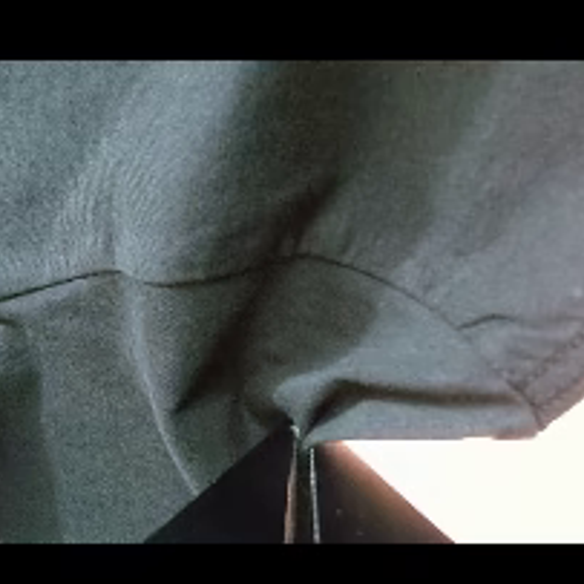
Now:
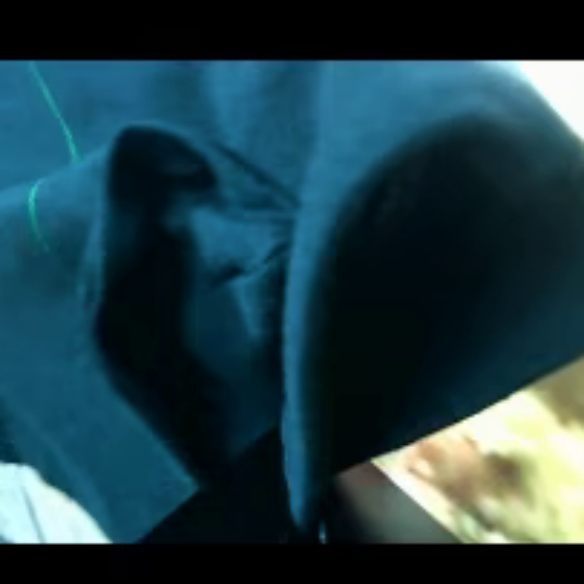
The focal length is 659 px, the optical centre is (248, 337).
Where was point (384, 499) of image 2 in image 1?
on the gripper
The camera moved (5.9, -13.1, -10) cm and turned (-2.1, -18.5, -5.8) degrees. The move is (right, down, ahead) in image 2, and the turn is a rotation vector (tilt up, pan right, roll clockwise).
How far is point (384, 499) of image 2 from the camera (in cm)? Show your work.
Match in image 1: it moves with the camera, so can't triangulate
Estimated depth ≈ 11.9 cm
